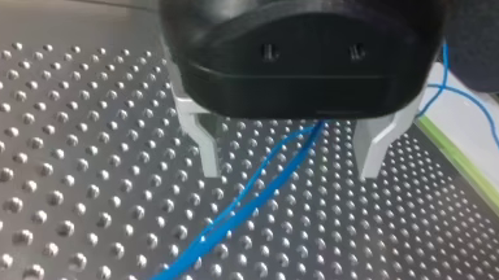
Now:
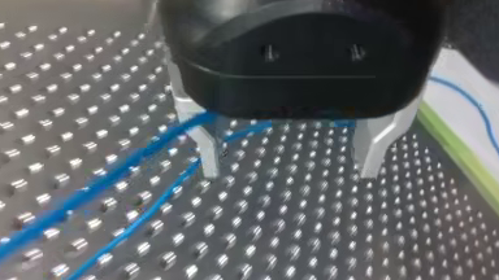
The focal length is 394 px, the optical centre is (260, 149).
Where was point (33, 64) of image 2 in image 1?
[113, 84]
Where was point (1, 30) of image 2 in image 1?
[83, 55]
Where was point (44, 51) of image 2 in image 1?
[119, 72]
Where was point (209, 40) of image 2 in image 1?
on the gripper
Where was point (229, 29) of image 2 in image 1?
on the gripper
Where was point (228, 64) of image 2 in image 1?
on the gripper
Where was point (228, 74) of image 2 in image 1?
on the gripper
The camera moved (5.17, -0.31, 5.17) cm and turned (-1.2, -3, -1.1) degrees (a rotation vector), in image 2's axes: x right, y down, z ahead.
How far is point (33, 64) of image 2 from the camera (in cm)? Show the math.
In image 1: (113, 84)
Lens distortion: small
Without the rotation = (113, 84) rotated by (1.2, 3, 1.1) degrees = (137, 74)
Shift in x = 137 - 33 = 104 px
Pixels from centre = 137 - 260 = -123 px
Depth = (focal length · move right - pixels from centre · move ahead) / shift = (394 · 5.17 - (-123) · 5.17) / 104 = (2036.98 - (-635.91)) / 104 = 2672.89 / 104 = 25.7 cm
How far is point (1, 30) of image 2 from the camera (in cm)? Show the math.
In image 1: (83, 55)
Lens distortion: small
Without the rotation = (83, 55) rotated by (1.2, 3, 1.1) degrees = (108, 45)
Shift in x = 108 - 1 = 107 px
Pixels from centre = 108 - 260 = -152 px
Depth = (focal length · move right - pixels from centre · move ahead) / shift = (394 · 5.17 - (-152) · 5.17) / 107 = (2036.98 - (-785.84)) / 107 = 2822.82 / 107 = 26.4 cm
